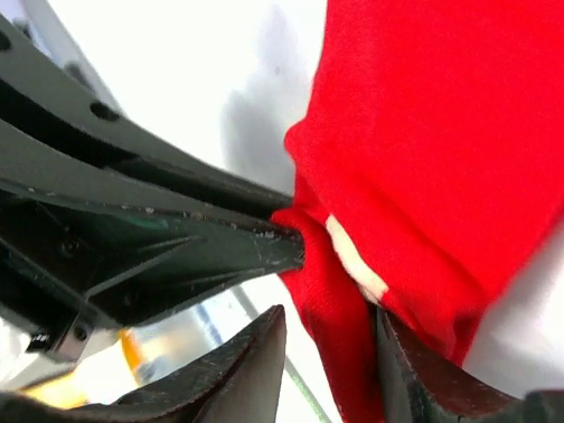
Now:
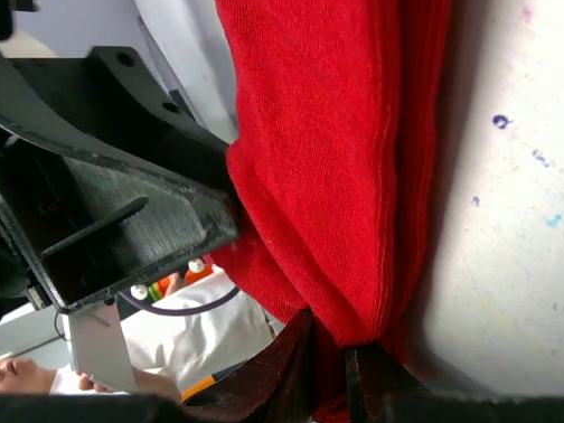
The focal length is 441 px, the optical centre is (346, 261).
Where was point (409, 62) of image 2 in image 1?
moved
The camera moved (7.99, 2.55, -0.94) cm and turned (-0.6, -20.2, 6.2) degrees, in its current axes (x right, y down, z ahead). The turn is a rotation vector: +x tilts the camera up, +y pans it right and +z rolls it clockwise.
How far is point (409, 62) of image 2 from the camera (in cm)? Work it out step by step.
Same point in image 1: it moved, so can't triangulate
Depth by eye ≈ 5.5 cm
